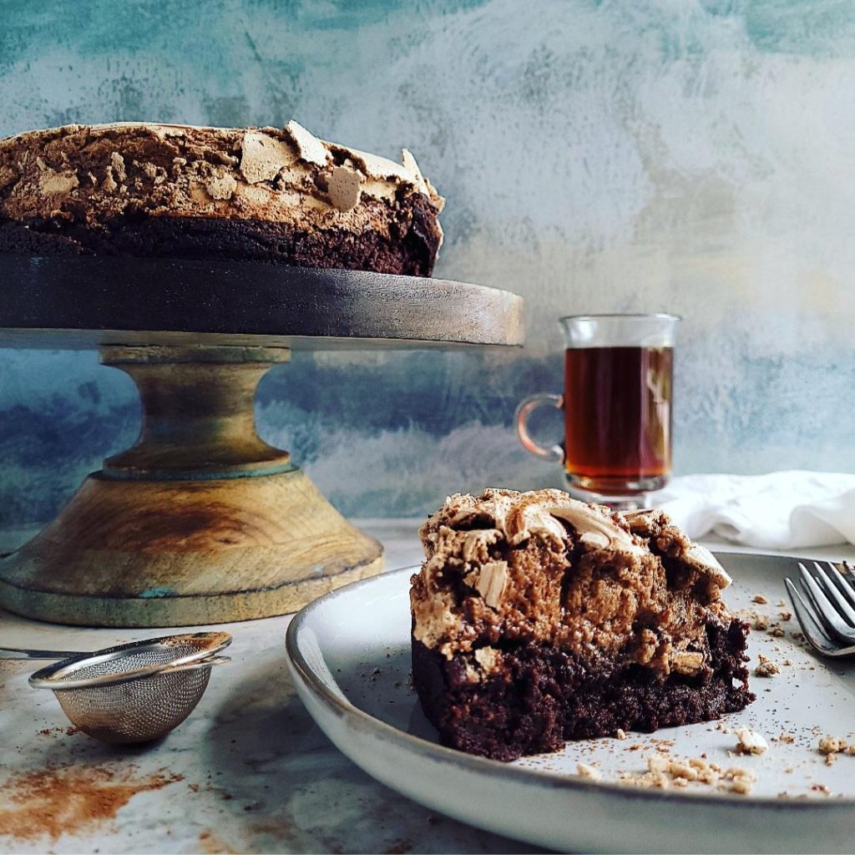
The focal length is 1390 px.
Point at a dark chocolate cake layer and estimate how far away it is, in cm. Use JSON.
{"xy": [571, 697], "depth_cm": 43.3}
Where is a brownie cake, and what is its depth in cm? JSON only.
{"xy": [567, 624], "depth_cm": 43.7}
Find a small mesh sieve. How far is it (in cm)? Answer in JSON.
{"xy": [134, 685], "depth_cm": 41.8}
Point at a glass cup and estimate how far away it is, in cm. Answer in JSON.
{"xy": [612, 407], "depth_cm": 74.0}
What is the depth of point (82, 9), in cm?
78.8
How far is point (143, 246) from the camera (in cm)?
52.7
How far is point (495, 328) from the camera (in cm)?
58.2
